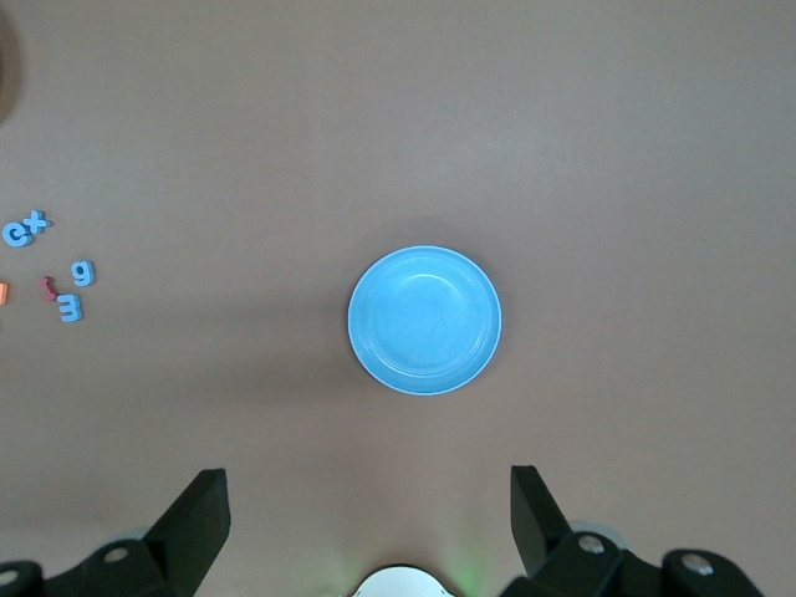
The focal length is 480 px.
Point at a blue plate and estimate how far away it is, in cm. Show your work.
Pixel: (424, 320)
Edges: (347, 320), (501, 320)
Apparent span = 501 - 347 = 154 px
Actual span ≈ 19.9 cm
Depth = focal length * actual span / apparent span = 480 * 19.9 / 154 = 62.0 cm
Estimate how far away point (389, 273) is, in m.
0.63
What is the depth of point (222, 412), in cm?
67.7
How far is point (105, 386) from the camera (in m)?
0.68
